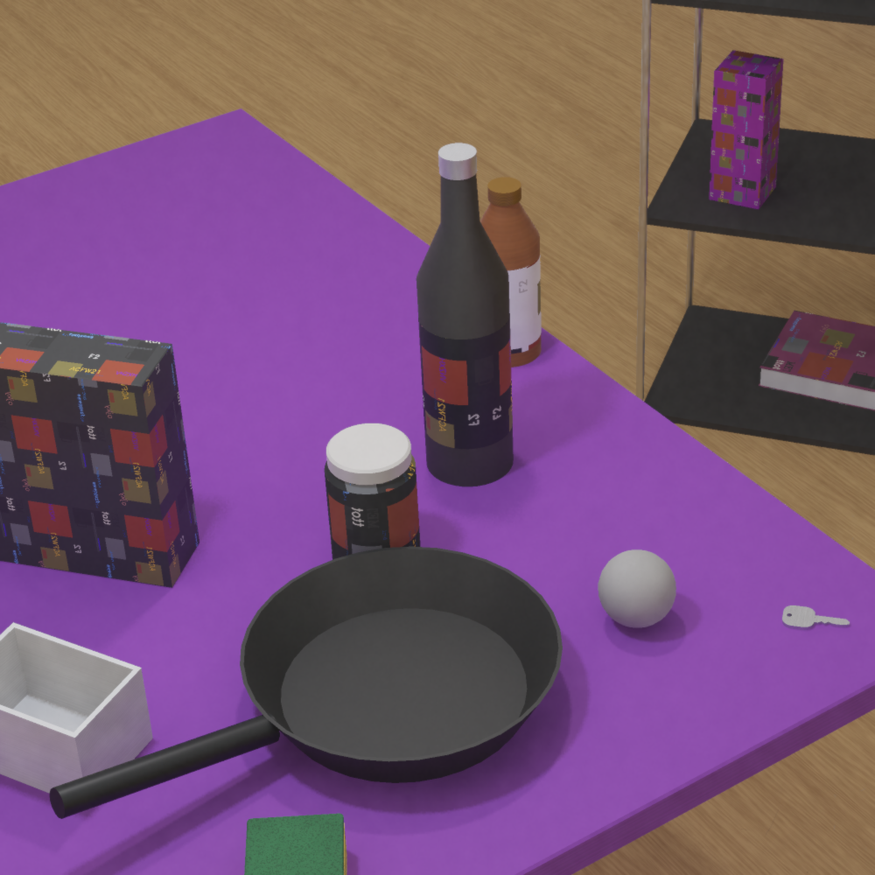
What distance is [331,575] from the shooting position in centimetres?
161.9

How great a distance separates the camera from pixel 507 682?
5.115ft

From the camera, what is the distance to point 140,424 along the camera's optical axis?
1.581 m

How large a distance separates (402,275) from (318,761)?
693 mm

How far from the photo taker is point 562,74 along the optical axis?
12.614 feet

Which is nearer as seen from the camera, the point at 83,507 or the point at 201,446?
the point at 83,507

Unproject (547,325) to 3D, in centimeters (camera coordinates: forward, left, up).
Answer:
(313.9, -16.7, 17.0)

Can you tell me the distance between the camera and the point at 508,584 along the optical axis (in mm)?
1599

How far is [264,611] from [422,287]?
0.979 feet

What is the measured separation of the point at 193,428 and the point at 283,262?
29.5cm

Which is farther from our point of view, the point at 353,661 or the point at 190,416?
the point at 190,416

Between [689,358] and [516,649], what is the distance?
4.934 ft

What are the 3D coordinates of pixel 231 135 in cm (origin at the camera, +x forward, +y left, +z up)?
(232.5, 23.2, 34.0)

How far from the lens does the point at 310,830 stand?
4.595ft

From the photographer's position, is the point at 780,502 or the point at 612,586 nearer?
the point at 612,586

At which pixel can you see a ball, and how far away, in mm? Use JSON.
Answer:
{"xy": [637, 588], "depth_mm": 1571}

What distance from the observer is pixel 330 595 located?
1619mm

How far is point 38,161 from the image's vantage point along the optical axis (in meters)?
3.649

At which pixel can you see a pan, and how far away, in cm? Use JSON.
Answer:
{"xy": [374, 673], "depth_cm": 157.3}
